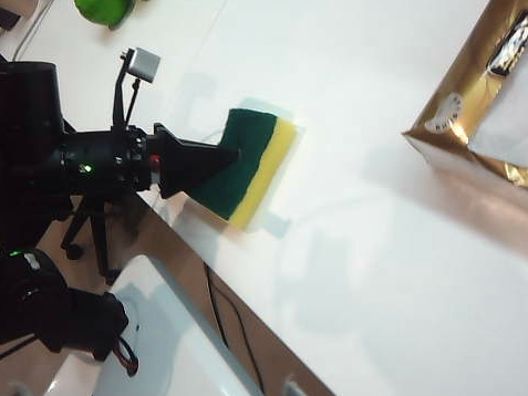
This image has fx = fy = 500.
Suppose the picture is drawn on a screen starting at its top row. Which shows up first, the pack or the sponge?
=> The pack.
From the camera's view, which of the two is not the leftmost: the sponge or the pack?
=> The pack.
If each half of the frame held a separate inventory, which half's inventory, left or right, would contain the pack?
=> Right.
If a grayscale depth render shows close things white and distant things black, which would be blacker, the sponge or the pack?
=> The sponge.
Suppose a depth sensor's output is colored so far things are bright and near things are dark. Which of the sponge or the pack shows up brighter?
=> The sponge.
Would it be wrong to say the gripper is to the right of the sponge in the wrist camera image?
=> Yes.
